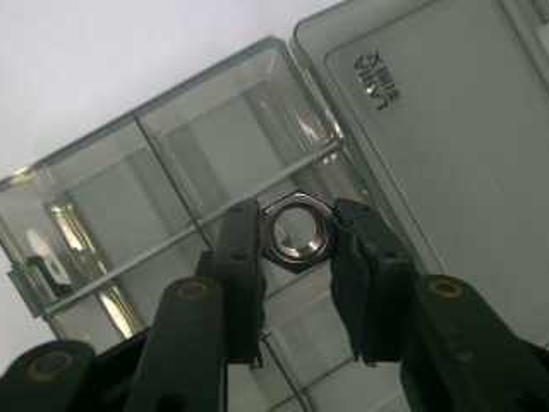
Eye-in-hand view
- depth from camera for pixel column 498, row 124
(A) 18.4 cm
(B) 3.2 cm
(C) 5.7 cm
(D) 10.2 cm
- (A)
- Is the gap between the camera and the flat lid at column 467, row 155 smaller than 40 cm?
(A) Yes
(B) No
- (A)
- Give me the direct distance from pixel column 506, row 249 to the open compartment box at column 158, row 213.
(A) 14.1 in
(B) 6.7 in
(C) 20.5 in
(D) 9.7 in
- (B)
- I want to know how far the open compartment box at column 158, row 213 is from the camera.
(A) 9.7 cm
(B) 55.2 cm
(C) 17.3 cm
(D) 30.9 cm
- (C)
